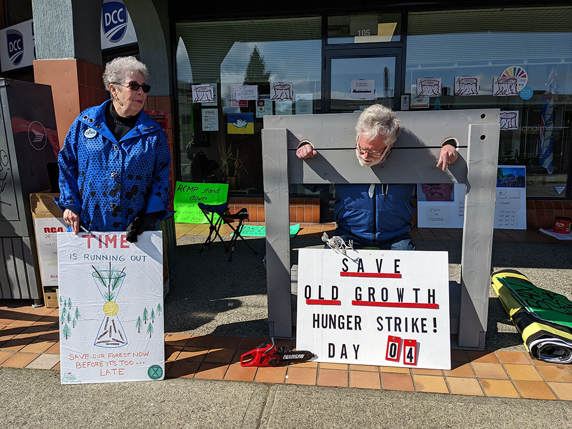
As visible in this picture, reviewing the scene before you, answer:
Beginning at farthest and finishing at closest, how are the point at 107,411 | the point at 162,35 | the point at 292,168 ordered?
the point at 162,35, the point at 292,168, the point at 107,411

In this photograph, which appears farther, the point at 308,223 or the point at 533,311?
the point at 308,223

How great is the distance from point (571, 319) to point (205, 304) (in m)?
2.76

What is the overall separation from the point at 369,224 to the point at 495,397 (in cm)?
129

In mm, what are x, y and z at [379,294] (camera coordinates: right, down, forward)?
(589, 504, 2721)

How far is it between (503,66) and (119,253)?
605 centimetres

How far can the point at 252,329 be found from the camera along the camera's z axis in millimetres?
3246

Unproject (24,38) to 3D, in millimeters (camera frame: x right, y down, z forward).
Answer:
(-5745, -3865, 9445)

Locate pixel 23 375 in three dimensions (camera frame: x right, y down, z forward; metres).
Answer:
(-1.62, 0.99, 2.65)

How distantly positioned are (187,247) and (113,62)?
3257 millimetres

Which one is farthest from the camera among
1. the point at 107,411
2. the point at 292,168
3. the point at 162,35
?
the point at 162,35

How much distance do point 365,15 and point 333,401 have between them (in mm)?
5544

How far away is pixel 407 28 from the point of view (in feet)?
20.4

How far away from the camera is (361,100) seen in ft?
21.2

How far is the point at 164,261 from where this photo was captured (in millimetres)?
3818

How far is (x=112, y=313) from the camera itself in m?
2.56

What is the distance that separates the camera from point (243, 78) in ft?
22.3

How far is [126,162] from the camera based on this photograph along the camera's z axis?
258 centimetres

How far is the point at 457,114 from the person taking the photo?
2.69m

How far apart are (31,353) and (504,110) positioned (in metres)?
6.50

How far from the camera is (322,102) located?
6.54m

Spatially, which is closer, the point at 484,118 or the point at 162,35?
the point at 484,118

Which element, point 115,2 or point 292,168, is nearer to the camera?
point 292,168
